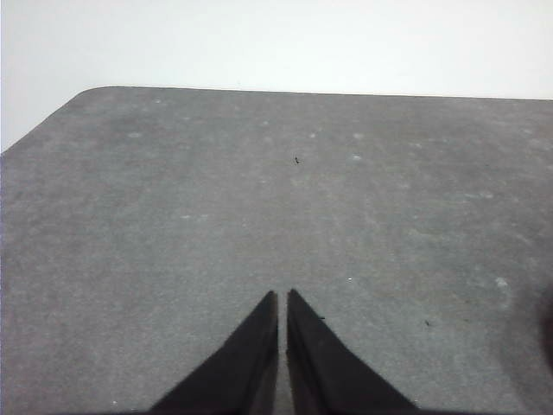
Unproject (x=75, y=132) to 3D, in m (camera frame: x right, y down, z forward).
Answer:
(-0.274, -0.099, 0.521)

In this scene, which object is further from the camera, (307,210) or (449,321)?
(307,210)

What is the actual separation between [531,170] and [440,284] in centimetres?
28.0

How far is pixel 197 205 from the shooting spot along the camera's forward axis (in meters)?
0.386

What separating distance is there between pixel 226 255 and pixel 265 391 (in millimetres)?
234

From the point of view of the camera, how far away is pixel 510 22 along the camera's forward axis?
67.0 cm

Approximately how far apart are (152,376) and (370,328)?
0.461 ft

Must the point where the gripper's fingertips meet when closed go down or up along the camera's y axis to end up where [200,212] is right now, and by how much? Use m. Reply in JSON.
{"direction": "up", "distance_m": 0.025}

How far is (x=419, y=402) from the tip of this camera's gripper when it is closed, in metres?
0.148

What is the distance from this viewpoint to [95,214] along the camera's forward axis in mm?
366

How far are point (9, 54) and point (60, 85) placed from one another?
0.278 feet

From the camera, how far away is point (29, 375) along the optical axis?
228 mm

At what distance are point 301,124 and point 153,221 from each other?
29.8 cm

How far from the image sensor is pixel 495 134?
584mm

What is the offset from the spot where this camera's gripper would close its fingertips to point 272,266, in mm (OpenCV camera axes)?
(-9, 18, 191)

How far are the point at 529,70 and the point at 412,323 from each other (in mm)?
663

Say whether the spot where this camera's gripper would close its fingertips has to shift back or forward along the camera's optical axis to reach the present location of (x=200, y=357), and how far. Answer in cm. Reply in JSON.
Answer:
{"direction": "forward", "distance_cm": 11.9}

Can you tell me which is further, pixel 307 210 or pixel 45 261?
pixel 307 210

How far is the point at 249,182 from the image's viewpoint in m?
0.427

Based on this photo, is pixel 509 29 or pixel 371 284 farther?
pixel 509 29

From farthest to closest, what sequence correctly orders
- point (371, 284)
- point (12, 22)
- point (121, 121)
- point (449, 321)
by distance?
point (12, 22)
point (121, 121)
point (371, 284)
point (449, 321)

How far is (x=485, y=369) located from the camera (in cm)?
24.2

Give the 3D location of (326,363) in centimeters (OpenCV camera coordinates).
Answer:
(0.9, 3.2, 8.0)

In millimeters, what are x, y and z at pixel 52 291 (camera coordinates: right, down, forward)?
(-166, 60, 284)

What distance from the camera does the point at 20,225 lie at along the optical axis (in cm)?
34.8

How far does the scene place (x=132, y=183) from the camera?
1.361 feet

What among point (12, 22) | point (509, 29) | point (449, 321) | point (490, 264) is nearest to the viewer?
point (449, 321)
